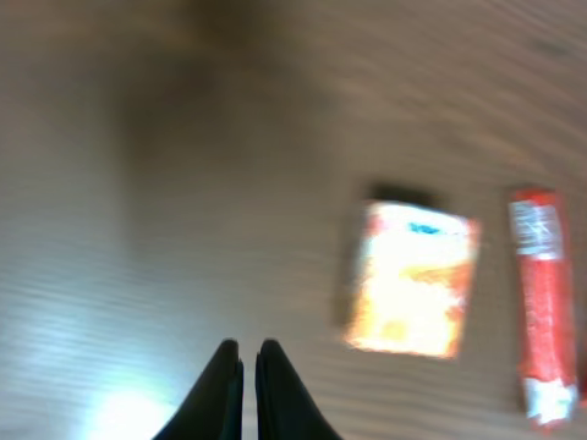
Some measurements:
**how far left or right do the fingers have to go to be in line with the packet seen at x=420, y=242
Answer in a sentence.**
The left-right offset of the packet seen at x=420, y=242 with respect to the end effector is 3.6 inches to the right.

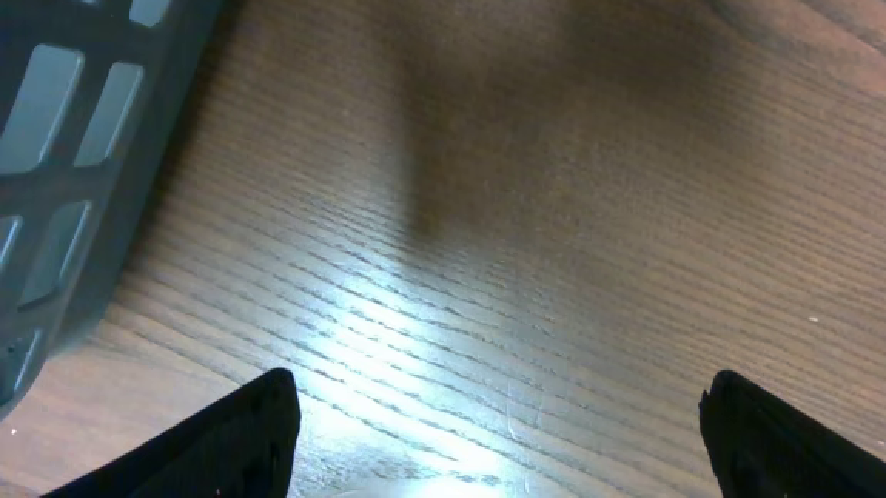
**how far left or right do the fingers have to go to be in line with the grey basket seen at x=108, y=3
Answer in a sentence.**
The left-right offset of the grey basket seen at x=108, y=3 with respect to the end effector is 3.4 inches to the left.

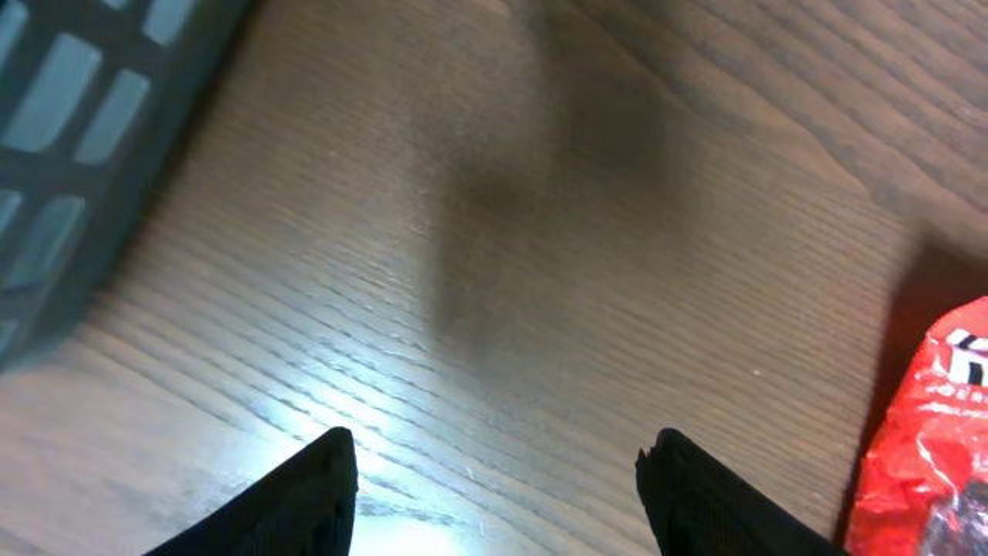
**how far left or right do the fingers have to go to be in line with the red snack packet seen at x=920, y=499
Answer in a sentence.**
The left-right offset of the red snack packet seen at x=920, y=499 with respect to the end effector is 6.2 inches to the right.

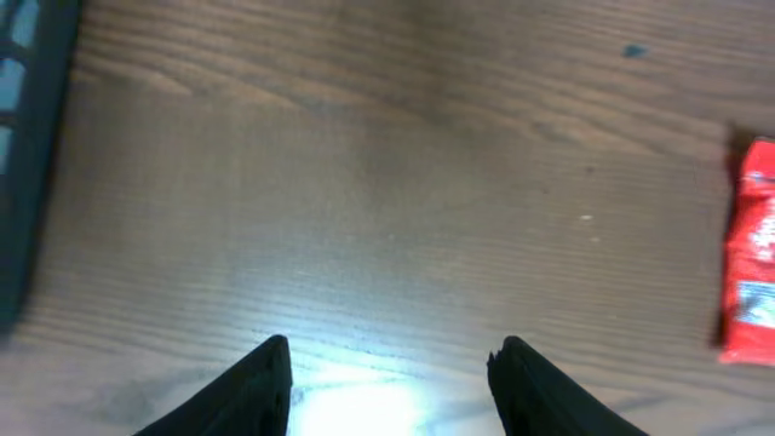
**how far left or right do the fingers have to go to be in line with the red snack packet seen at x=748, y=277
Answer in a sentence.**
The left-right offset of the red snack packet seen at x=748, y=277 with respect to the end effector is 10.4 inches to the right.

